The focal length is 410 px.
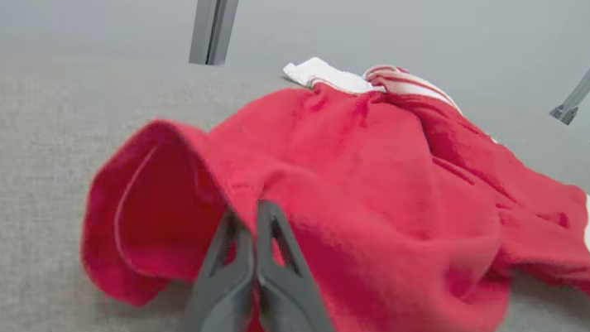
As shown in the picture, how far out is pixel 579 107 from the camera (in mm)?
1148

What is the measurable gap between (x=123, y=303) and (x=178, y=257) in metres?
0.04

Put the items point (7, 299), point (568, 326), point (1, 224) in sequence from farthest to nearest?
point (568, 326), point (1, 224), point (7, 299)

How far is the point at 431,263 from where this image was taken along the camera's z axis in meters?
0.15

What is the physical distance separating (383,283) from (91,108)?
20.4 centimetres

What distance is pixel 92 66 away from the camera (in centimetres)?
29.5

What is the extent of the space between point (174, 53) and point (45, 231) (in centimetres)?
51.4

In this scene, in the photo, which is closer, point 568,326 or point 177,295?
point 177,295

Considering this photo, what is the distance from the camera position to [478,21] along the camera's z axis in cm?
83.9

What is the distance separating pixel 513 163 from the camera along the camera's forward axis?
0.29 m

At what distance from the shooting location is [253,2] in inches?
25.23

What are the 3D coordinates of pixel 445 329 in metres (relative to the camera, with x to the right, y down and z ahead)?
(0.058, 0.063, 0.157)

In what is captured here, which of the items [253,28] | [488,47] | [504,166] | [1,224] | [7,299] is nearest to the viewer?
[7,299]

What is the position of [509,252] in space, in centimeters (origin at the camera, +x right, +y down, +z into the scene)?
(10.2, 4.2, 19.8)

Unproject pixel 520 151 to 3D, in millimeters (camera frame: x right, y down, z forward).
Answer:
(221, -14, 414)

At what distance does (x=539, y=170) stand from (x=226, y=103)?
29.3 centimetres

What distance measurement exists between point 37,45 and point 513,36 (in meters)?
0.91

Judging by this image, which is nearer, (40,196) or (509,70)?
(40,196)

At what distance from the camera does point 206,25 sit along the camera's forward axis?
62.3 cm

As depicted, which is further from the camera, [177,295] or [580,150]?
[580,150]

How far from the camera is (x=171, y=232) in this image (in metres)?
0.13

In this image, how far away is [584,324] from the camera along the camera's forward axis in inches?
9.13

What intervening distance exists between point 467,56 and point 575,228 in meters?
0.73
